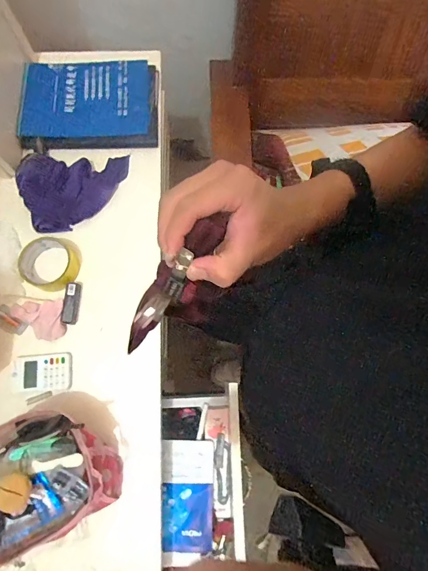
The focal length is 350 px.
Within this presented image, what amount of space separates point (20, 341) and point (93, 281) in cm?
14.8

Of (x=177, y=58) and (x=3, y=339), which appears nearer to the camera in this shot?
(x=3, y=339)

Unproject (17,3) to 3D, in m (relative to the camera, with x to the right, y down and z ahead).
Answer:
(-0.461, -0.660, 0.822)

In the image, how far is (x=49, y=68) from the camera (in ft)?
2.151

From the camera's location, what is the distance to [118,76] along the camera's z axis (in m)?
0.655

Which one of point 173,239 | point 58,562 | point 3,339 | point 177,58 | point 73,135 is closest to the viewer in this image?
point 173,239

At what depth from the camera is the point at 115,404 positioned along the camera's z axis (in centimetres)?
55.7

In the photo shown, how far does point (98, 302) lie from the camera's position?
602mm

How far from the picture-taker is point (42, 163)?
591mm

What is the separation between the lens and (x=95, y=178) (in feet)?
2.049

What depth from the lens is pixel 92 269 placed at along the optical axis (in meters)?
0.611

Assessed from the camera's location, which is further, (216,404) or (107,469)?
(216,404)

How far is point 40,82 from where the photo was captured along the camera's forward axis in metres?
0.648

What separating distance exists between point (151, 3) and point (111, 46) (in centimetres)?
16.0

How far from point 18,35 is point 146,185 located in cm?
34.0

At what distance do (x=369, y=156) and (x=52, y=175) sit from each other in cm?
49.5

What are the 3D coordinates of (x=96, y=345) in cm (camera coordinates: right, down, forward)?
(-19.4, 9.9, 58.0)

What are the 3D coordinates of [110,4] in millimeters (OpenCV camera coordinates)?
(-252, -681, 850)

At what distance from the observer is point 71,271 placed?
0.583 meters

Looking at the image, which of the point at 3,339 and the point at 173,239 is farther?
the point at 3,339

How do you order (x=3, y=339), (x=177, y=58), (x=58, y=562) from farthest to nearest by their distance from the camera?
(x=177, y=58) → (x=3, y=339) → (x=58, y=562)

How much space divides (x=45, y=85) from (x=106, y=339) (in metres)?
0.482

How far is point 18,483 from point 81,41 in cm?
101.7
